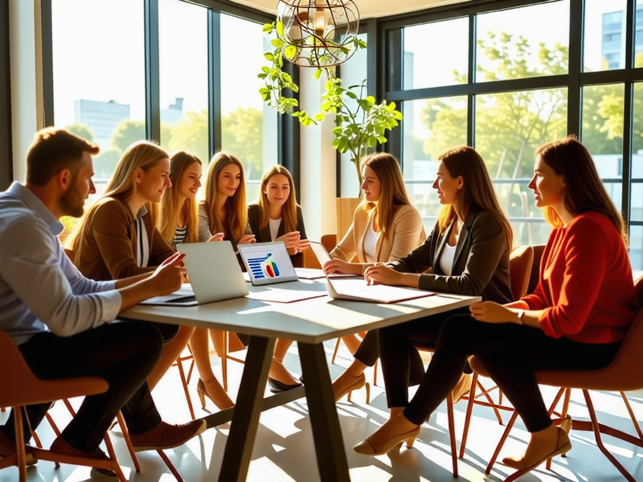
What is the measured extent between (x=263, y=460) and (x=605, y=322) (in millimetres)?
1446

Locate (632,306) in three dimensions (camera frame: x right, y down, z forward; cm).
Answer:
(108, 23, 251)

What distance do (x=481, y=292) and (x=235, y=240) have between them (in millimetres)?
1550

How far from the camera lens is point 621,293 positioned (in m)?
2.47

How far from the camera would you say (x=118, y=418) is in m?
2.61

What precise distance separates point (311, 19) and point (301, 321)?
135cm

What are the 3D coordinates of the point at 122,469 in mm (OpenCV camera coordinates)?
(-799, 920, 2833)

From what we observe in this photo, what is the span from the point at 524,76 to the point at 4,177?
3.36 m

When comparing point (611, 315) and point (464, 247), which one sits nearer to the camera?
point (611, 315)

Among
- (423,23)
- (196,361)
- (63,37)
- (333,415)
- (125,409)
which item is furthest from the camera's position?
(423,23)

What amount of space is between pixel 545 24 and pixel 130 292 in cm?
363

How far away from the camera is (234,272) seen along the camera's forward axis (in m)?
2.51

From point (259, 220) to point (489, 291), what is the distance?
1530 millimetres

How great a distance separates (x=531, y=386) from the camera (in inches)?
98.2

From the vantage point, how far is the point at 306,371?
2.17 metres

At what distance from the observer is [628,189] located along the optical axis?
4.47 meters

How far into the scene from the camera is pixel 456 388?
3.13 metres

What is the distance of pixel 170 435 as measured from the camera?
8.84 feet

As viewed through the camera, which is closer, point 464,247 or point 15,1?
point 464,247

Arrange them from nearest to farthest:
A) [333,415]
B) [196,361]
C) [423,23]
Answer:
[333,415]
[196,361]
[423,23]

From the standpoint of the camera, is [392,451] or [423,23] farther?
[423,23]

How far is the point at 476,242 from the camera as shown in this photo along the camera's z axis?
284 centimetres

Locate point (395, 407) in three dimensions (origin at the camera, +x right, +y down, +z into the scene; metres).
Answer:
(0.30, 0.66, 2.84)
